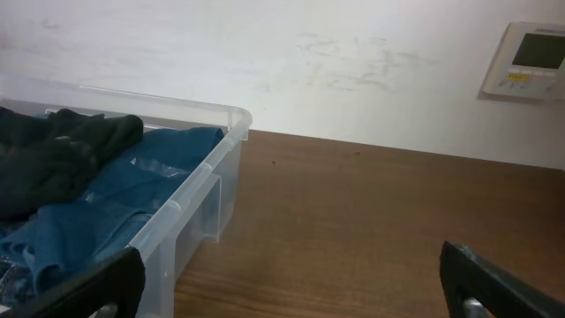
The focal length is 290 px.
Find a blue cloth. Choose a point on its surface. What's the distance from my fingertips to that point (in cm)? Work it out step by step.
Where the fingertips would meet: pixel (279, 263), depth ~ 9.5 cm
Blue cloth: pixel (64, 239), depth ~ 19.0 cm
Ahead = object depth - fingertip depth = 19.0 - 9.5 = 9.5 cm
Right of the fingertips ~ -14.5 cm
Down from the fingertips ~ 2.0 cm
Straight-line distance = sqrt(ahead**2 + right**2 + down**2) = sqrt(9.5**2 + (-14.5)**2 + 2.0**2) = 17.4 cm
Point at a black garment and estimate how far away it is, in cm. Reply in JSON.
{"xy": [56, 148], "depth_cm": 24.7}
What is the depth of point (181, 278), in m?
0.291
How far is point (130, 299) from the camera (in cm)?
8.3
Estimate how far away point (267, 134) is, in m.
0.628
